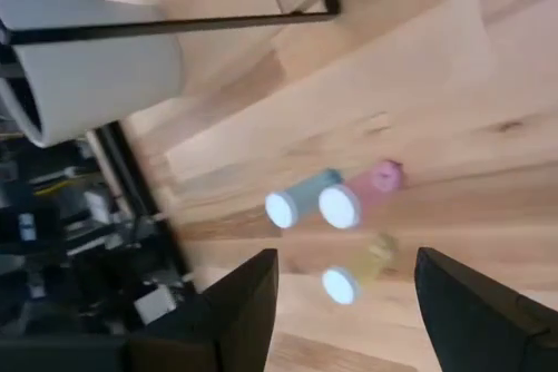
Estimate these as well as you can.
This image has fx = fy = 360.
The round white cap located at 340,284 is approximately 27 millimetres in width.
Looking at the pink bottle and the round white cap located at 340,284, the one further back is the round white cap.
